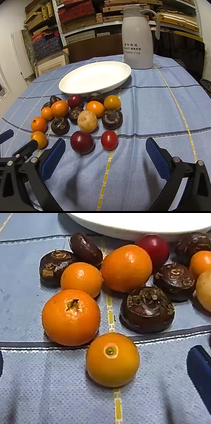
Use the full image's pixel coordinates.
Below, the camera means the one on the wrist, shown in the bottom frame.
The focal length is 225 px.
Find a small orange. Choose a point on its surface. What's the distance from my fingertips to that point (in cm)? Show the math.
Where the fingertips would meet: at (93, 344), depth ≈ 13.1 cm
Small orange: at (113, 359), depth ≈ 13.0 cm
Ahead = object depth - fingertip depth = 13.0 - 13.1 = -0.1 cm
Right of the fingertips ≈ 1.2 cm
Down from the fingertips ≈ 1.0 cm
Total distance = sqrt(ahead^2 + right^2 + down^2) = sqrt((-0.1)^2 + 1.2^2 + 1.0^2) = 1.6 cm
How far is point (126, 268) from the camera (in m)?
0.189
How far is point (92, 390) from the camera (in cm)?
14.8
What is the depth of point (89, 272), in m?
0.195
